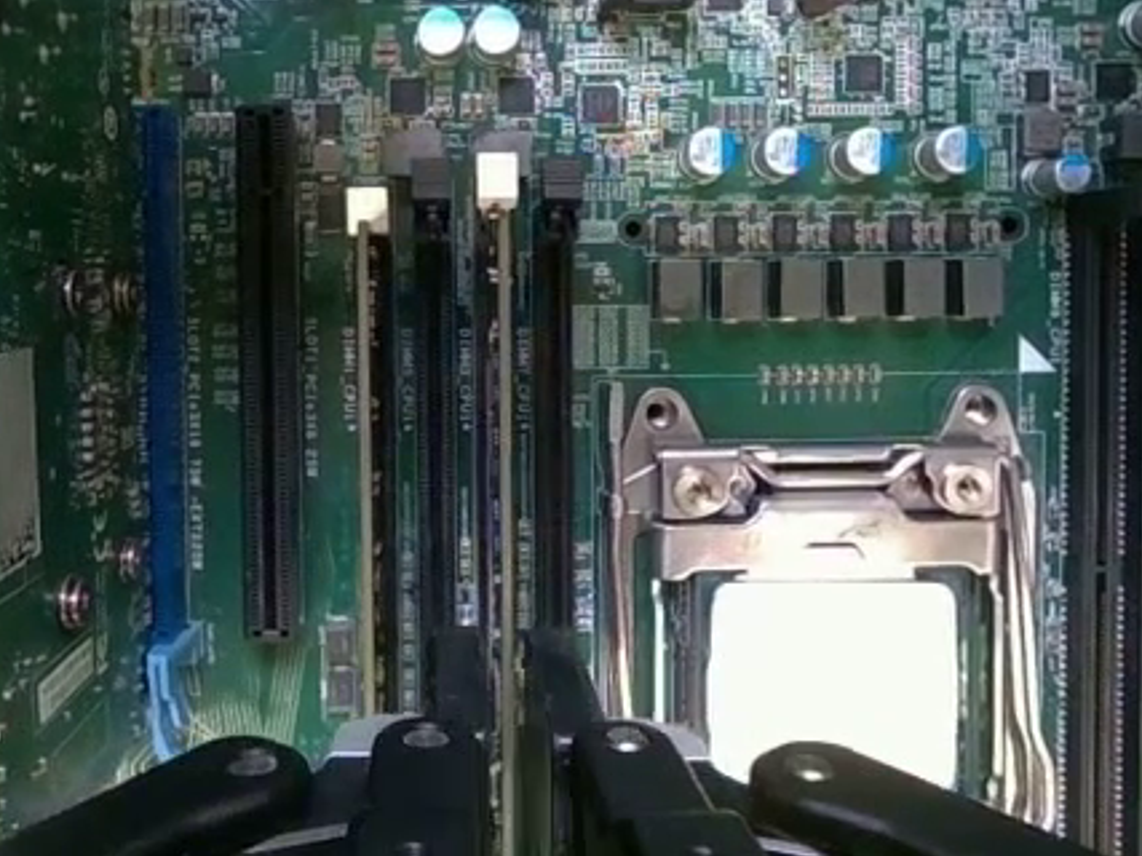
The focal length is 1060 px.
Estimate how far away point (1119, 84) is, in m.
0.182
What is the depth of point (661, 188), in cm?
18.3
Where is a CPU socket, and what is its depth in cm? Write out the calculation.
Position in the image: (827, 597)
Edges: (611, 610), (1039, 606)
Span in the image = sqrt((1039 - 611)**2 + (610 - 606)**2) = 428 px
Real span ~ 7.4 cm
Distance = focal length * real span / span in the image = 1060 * 7.4 / 428 = 18.3 cm
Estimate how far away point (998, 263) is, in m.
0.178
